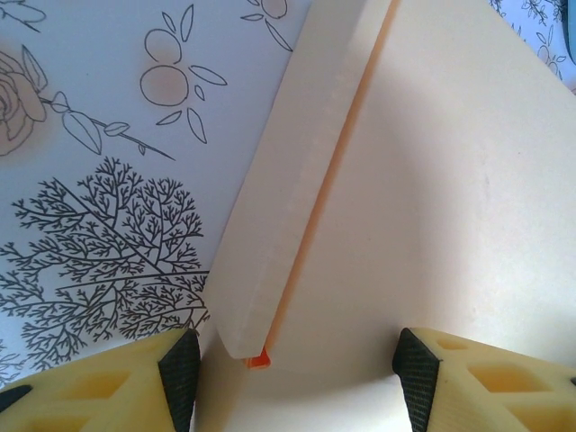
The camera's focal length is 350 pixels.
the point at x=401, y=333 depth estimate: 9.1 centimeters
the point at x=119, y=351/the point at x=167, y=140 farther from lens: the point at x=167, y=140
distance between the point at x=319, y=91 and the point at x=401, y=333: 6.4 centimeters
the point at x=346, y=181 distance to camera: 8.1 centimeters
